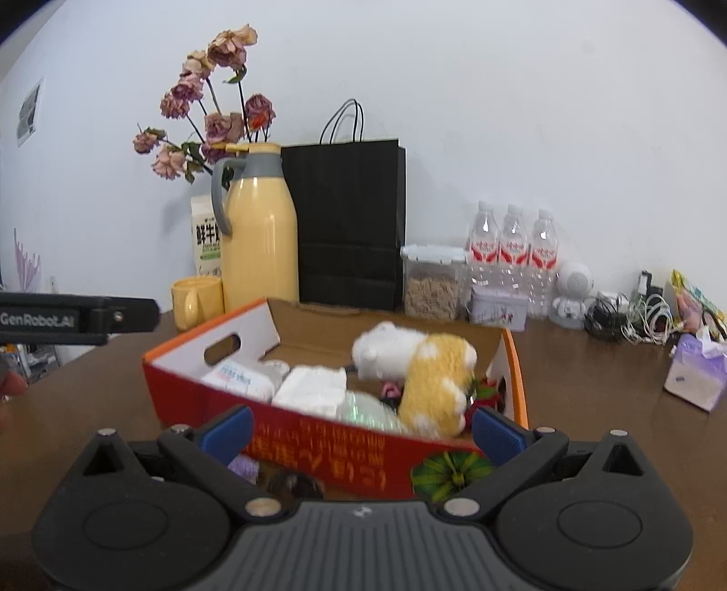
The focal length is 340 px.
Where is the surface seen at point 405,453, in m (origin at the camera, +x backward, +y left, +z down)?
(-0.201, -0.026, 0.079)

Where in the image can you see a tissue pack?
[695, 373]

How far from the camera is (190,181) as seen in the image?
0.595 meters

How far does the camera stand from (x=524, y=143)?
573 millimetres

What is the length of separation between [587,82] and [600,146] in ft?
0.511

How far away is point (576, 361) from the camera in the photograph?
457 millimetres

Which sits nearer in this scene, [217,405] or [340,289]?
[217,405]

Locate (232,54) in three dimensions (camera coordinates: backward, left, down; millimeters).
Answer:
(-374, 209, -434)

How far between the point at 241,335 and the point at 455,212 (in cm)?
49.7

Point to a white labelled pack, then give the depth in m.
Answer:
[241,375], 0.306 m

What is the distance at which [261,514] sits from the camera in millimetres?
54

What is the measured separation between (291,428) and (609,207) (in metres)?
0.756

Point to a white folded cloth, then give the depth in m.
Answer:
(314,387), 0.329 m

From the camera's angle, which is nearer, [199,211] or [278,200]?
[278,200]

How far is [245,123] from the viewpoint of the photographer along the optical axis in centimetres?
52.5

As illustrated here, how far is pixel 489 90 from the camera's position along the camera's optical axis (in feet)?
1.799

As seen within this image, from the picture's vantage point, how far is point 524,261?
24.02 inches

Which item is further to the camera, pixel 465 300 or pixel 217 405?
pixel 465 300

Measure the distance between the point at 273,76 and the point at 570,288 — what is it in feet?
2.744

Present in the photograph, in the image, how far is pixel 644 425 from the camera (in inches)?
11.27
